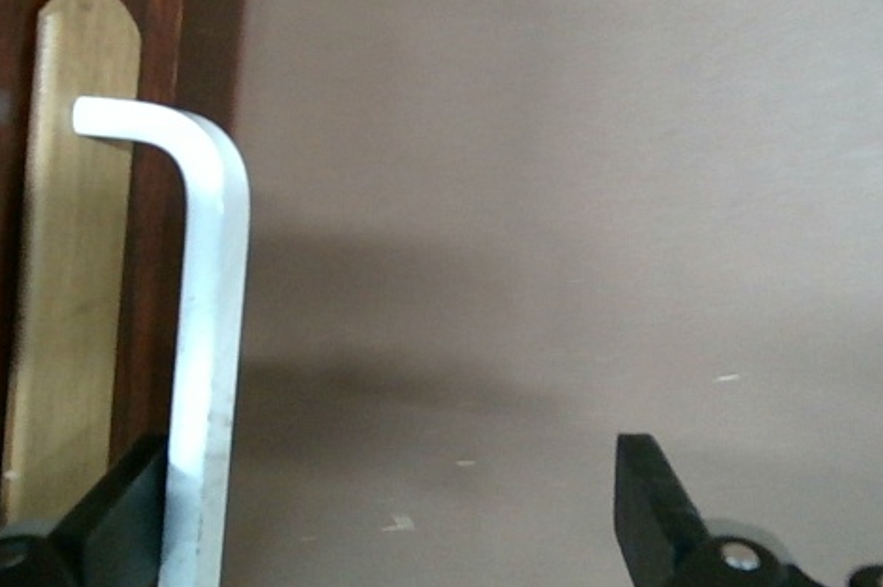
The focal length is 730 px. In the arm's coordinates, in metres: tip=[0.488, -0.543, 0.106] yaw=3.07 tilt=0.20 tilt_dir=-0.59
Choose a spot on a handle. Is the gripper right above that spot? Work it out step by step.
Handle: at (208, 160)
Going straight down, the gripper lands at: (471, 362)
Error right in the image ~ -0.029 m
Error up in the image ~ 0.070 m
Image right, in the arm's axes = (cos(yaw), sin(yaw)) = (cos(3.07), sin(3.07)) = (-0.997, 0.072)
Image up, in the arm's axes = (-sin(yaw), cos(yaw)) = (-0.072, -0.997)
Move = error right * image right + error up * image up = -0.029 * (-0.997, 0.072) + 0.070 * (-0.072, -0.997) = (0.024, -0.072) m
Goal = tip + move = (0.488, -0.543) + (0.024, -0.072) = (0.512, -0.615) m
Distance to move = sqrt(0.024**2 + (-0.072)**2) = 0.076 m
Lined up (within 0.02 m)? 0.076 >= 0.02, so no
